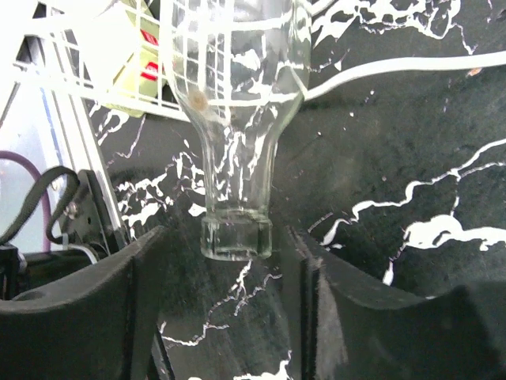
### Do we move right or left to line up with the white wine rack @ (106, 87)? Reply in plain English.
The white wine rack @ (106, 87) is positioned to the gripper's left.

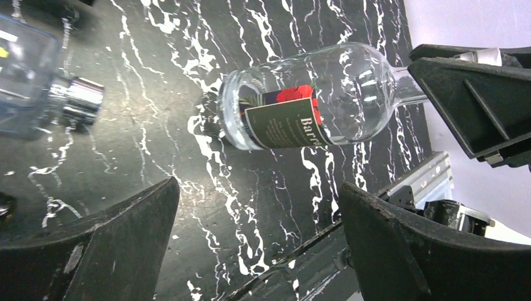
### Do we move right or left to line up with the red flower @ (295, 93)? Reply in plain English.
The red flower @ (295, 93) is positioned to the gripper's right.

